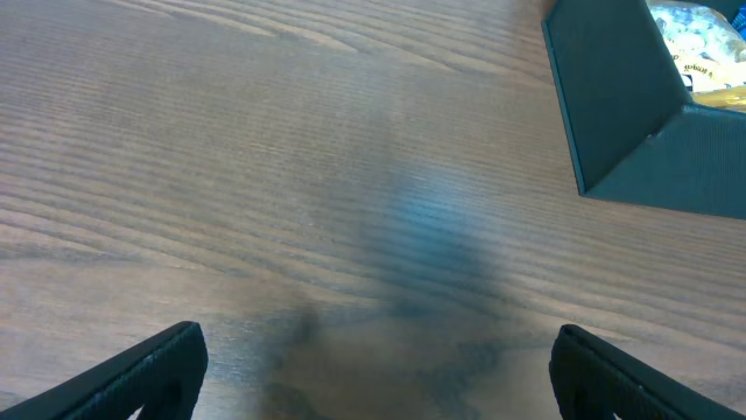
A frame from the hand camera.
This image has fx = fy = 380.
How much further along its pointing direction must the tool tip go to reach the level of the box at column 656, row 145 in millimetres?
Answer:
121
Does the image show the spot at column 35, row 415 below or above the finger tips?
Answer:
below
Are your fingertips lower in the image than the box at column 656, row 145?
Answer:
yes
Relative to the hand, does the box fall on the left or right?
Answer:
right
